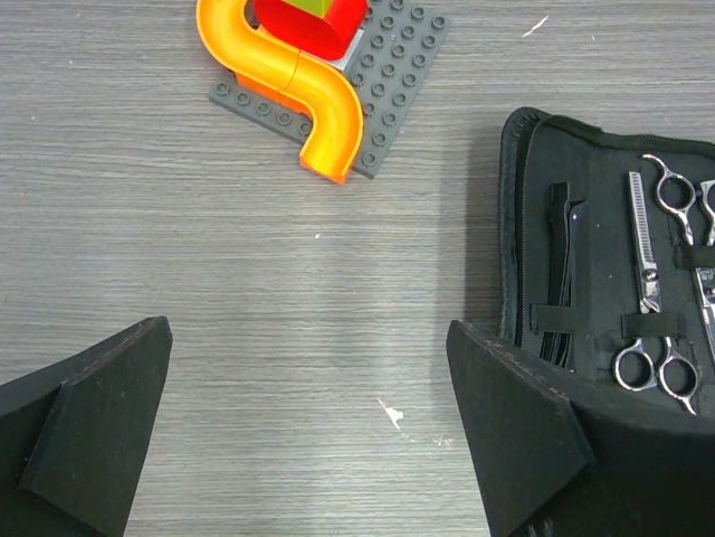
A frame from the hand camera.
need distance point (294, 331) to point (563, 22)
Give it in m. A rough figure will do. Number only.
0.29

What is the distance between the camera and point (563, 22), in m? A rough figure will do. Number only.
0.36

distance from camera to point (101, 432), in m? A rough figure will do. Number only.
0.10

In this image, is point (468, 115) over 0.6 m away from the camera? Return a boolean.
false

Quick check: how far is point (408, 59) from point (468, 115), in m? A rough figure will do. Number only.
0.06

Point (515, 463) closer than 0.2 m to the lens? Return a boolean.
true

